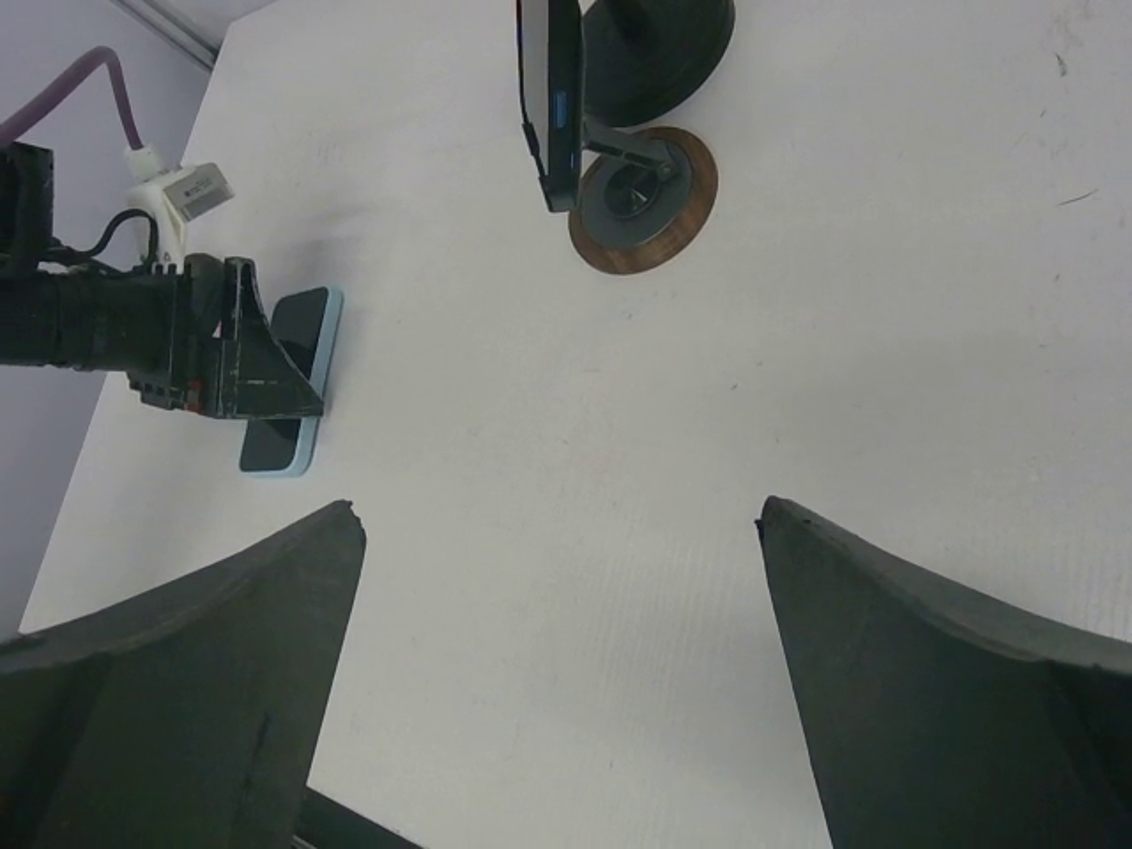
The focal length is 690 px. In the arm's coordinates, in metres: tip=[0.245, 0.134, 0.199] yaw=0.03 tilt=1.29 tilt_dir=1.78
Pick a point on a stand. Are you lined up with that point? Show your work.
Stand: pixel (655, 52)
Going straight down, the gripper lands at: (788, 601)
Error right in the picture: about -0.037 m
Error up in the picture: about 0.320 m
Picture right, in the arm's axes = (cos(yaw), sin(yaw)) = (cos(0.03), sin(0.03)) = (1.000, 0.030)
Picture up, in the arm's axes = (-sin(yaw), cos(yaw)) = (-0.030, 1.000)
Move = error right * picture right + error up * picture up = -0.037 * (1.000, 0.030) + 0.320 * (-0.030, 1.000) = (-0.047, 0.319) m
Goal = tip + move = (0.245, 0.134) + (-0.047, 0.319) = (0.198, 0.453) m
Distance to move = sqrt((-0.047)^2 + 0.319^2) = 0.322 m
Lined up (within 0.02 m)? 0.322 >= 0.02, so no
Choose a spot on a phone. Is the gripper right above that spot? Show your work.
Phone: pixel (305, 319)
Going straight down, the gripper lands at: (788, 601)
Error right in the picture: about -0.337 m
Error up in the picture: about 0.230 m
Picture right, in the arm's axes = (cos(yaw), sin(yaw)) = (cos(0.03), sin(0.03)) = (1.000, 0.030)
Picture up, in the arm's axes = (-sin(yaw), cos(yaw)) = (-0.030, 1.000)
Move = error right * picture right + error up * picture up = -0.337 * (1.000, 0.030) + 0.230 * (-0.030, 1.000) = (-0.344, 0.220) m
Goal = tip + move = (0.245, 0.134) + (-0.344, 0.220) = (-0.099, 0.354) m
Distance to move = sqrt((-0.344)^2 + 0.220^2) = 0.408 m
Lined up (within 0.02 m)? 0.408 >= 0.02, so no
